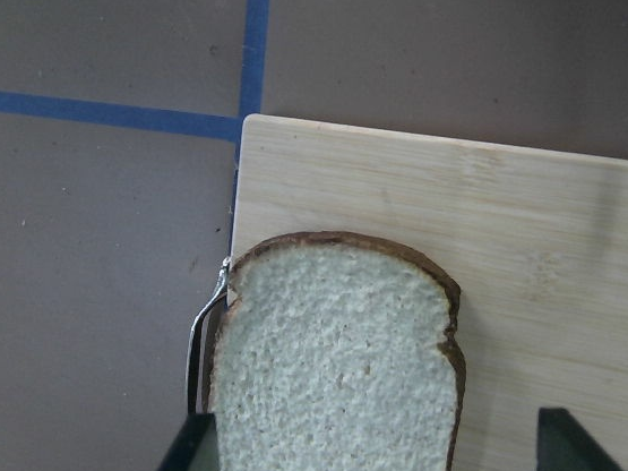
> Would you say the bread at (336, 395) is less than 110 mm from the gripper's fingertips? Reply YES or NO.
YES
